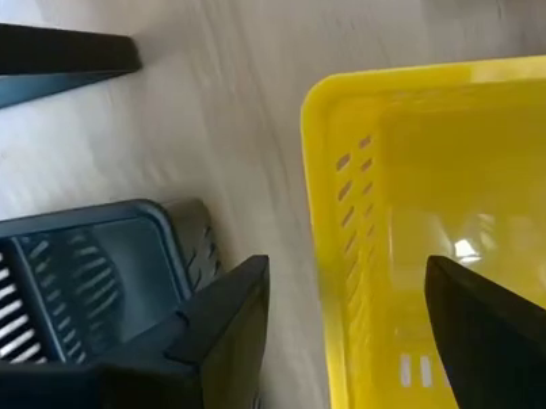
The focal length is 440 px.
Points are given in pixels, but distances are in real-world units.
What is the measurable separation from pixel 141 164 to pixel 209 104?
3.4 centimetres

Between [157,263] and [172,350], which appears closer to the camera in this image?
[172,350]

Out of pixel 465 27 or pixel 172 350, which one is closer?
pixel 172 350

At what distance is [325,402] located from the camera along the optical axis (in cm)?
17.5

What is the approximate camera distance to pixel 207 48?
0.478ft

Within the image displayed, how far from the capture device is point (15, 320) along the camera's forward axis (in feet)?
0.603

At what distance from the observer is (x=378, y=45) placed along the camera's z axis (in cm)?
13.3

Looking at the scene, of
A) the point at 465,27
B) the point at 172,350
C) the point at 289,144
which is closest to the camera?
the point at 172,350

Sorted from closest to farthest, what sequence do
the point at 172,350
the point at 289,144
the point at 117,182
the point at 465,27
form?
the point at 172,350
the point at 465,27
the point at 289,144
the point at 117,182

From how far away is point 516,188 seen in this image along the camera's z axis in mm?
133

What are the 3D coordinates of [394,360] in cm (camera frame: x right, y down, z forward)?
(4.4, 5.6, 15.5)

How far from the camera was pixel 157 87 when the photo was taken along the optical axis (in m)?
0.154

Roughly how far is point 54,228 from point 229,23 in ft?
0.263

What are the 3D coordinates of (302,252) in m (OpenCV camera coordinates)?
(0.011, 0.017, 0.158)

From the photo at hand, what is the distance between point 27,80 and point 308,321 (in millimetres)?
134

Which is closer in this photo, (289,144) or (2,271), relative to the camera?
(289,144)

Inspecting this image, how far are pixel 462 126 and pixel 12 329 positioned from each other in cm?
18.5

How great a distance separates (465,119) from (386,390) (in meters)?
0.097

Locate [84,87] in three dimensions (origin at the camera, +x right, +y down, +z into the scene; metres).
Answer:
(-0.066, -0.041, 0.160)

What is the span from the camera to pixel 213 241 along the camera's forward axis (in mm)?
159

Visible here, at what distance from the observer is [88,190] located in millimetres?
172

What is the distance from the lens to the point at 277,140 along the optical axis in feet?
0.488

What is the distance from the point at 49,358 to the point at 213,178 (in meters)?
0.110
